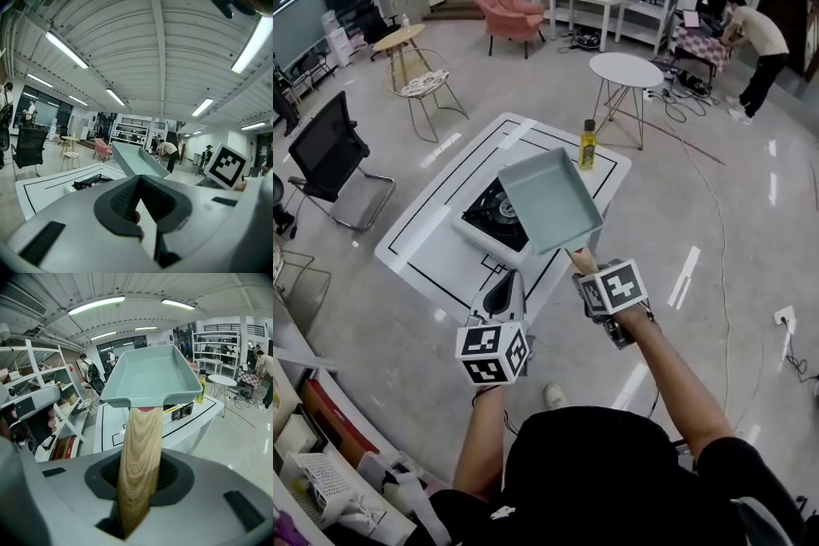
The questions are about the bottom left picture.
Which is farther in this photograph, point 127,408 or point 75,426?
point 75,426

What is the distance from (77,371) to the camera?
360.4 centimetres

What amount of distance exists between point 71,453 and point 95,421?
3.310 ft

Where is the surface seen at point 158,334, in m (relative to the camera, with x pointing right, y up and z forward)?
(1.447, 5.131, 4.160)

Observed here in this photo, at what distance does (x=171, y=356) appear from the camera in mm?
192

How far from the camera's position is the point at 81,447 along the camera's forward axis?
139.6 cm

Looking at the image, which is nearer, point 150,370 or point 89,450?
point 150,370

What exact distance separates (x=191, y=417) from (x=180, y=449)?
84.2 cm

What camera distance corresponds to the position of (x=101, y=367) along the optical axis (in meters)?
5.04

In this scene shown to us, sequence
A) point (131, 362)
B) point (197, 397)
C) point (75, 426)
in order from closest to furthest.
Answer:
point (131, 362) < point (197, 397) < point (75, 426)

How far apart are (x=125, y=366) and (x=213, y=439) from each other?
4.808 ft

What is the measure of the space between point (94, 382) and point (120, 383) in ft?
7.77

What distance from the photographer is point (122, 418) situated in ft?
1.65

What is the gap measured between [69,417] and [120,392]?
9.079ft

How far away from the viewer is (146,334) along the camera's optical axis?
4.16 meters

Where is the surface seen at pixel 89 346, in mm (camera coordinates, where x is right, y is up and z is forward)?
(-3141, 4111, 4088)

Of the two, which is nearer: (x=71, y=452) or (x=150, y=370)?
(x=150, y=370)

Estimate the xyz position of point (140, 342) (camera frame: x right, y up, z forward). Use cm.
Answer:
(23.2, 457.4, 463.2)

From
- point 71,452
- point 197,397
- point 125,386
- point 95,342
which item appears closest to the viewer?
point 125,386

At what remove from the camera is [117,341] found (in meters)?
4.34

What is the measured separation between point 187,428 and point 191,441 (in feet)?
3.12

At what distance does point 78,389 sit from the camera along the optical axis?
205.7 cm

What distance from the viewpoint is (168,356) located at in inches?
7.69
